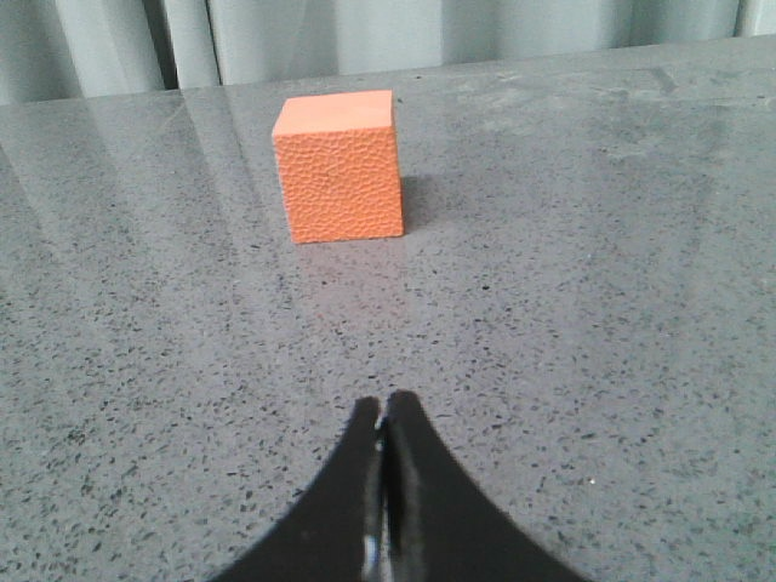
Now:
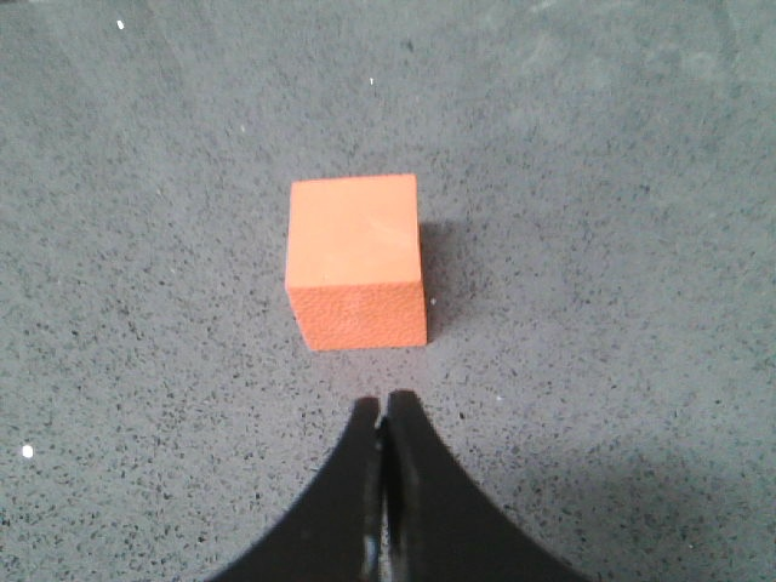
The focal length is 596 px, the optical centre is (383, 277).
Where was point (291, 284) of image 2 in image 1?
[277, 132]
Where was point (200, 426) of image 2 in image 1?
[180, 287]
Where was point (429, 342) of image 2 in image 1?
[405, 233]
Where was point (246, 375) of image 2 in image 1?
[230, 259]
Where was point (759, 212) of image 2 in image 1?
[707, 156]
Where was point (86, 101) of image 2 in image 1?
[123, 135]
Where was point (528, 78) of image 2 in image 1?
[498, 108]
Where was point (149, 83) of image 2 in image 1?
[178, 125]
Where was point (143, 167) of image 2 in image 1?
[162, 162]
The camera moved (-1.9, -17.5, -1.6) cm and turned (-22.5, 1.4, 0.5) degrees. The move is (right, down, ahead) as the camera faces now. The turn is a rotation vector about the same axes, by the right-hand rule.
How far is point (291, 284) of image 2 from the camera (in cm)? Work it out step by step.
In image 1: (277, 132)
Lens distortion: small
Without the rotation = (277, 132) rotated by (22.5, -1.4, -0.5) degrees = (236, -159)
Shift in y = -159 − 284 = -443 px
Pixels from centre = -159 − 277 = -436 px
Depth = (focal length × move down − pixels from centre × move ahead) / shift = (596 × (-17.5) − (-436) × (-1.6)) / (-443) = (-10430 − 697.6) / (-443) = -11127.6 / (-443) = 25.1 cm
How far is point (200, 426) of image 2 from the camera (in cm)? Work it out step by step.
In image 1: (180, 287)
Lens distortion: small
Without the rotation = (180, 287) rotated by (22.5, -1.4, -0.5) degrees = (147, 43)
Shift in y = 43 − 426 = -383 px
Pixels from centre = 43 − 277 = -234 px
Depth = (focal length × move down − pixels from centre × move ahead) / shift = (596 × (-17.5) − (-234) × (-1.6)) / (-383) = (-10430 − 374.4) / (-383) = -10804.4 / (-383) = 28.2 cm
